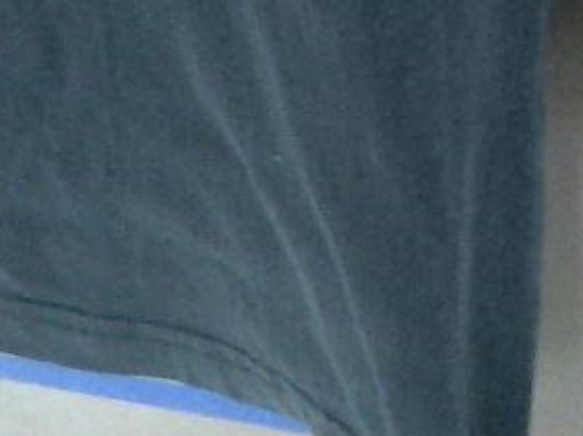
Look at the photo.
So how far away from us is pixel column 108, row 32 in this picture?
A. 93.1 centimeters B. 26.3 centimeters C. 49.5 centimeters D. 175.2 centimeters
B.

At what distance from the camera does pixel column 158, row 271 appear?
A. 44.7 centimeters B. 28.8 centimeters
B.

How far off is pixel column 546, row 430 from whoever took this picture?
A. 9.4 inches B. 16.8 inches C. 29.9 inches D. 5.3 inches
A.

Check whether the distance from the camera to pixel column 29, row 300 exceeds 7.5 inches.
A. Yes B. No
A.

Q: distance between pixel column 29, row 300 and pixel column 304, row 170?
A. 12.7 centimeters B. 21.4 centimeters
A.

